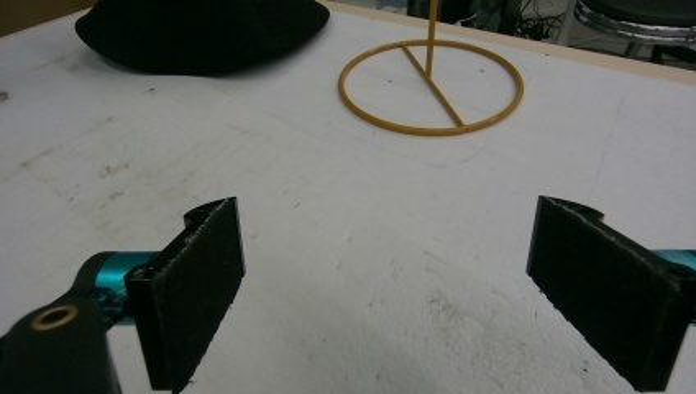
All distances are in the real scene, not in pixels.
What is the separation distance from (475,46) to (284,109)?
0.663 feet

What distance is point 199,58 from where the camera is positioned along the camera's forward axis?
350mm

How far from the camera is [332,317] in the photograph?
0.173m

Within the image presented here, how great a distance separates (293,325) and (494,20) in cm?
164.9

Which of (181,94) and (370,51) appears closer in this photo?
(181,94)

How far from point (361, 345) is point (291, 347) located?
3.3 cm

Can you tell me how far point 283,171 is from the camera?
0.822 ft

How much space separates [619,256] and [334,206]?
0.545 feet

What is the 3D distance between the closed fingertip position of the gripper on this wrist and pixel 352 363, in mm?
82

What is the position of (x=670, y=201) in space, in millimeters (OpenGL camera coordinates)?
(192, -3, -211)

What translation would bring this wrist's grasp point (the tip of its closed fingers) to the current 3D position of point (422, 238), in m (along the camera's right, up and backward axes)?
(0.034, -0.017, -0.091)

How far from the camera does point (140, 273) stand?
2.48 inches

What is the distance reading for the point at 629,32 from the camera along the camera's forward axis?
734mm

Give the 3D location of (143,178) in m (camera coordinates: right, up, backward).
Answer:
(-0.146, 0.013, -0.254)

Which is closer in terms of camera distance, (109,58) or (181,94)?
(181,94)

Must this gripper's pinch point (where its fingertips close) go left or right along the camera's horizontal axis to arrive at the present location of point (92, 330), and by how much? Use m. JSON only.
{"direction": "left", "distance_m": 0.047}

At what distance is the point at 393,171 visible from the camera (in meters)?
0.243

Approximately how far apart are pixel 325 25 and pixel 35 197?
33.6 centimetres

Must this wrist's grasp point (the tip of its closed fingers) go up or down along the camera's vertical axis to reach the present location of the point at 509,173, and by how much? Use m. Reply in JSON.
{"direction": "up", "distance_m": 0.022}

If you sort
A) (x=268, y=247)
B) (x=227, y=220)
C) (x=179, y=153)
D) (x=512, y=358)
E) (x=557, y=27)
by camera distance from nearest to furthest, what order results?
(x=227, y=220) < (x=512, y=358) < (x=268, y=247) < (x=179, y=153) < (x=557, y=27)

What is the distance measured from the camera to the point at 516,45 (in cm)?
36.9

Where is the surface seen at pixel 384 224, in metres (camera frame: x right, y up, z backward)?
(0.022, -0.016, -0.212)

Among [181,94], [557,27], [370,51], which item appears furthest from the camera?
[557,27]

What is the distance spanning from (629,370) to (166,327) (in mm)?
88

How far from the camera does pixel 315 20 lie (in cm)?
40.3

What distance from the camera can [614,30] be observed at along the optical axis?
751 mm

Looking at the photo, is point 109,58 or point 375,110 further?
point 109,58
